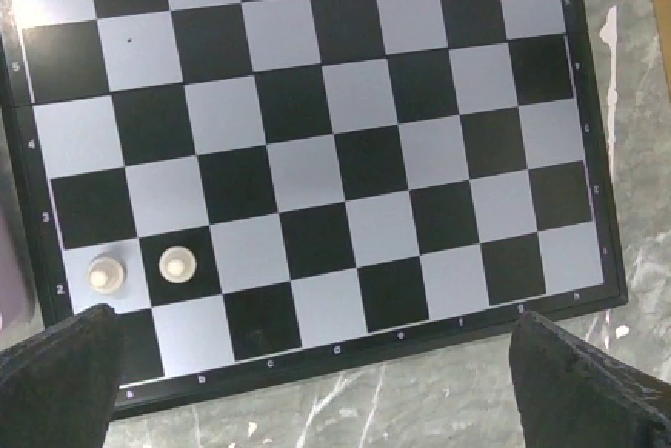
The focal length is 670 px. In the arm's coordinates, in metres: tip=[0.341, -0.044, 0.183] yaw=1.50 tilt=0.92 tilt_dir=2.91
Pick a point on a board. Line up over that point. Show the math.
Board: at (300, 88)
Spot straight below the gripper: (256, 285)
Gap right in the picture ≈ 0.019 m
Gap up in the picture ≈ 0.091 m
Picture right, in the arm's axes = (cos(yaw), sin(yaw)) = (cos(1.50), sin(1.50)) = (0.071, 0.997)
Picture up, in the arm's axes = (-sin(yaw), cos(yaw)) = (-0.997, 0.071)
Move = gap right × picture right + gap up × picture up = 0.019 × (0.071, 0.997) + 0.091 × (-0.997, 0.071) = (-0.089, 0.025) m
New position = tip + move = (0.341, -0.044) + (-0.089, 0.025) = (0.252, -0.019) m
Length of the move = √((-0.089)² + 0.025²) = 0.092 m
Lined up to begin with (within 0.02 m)? 0.092 ≥ 0.02, so no
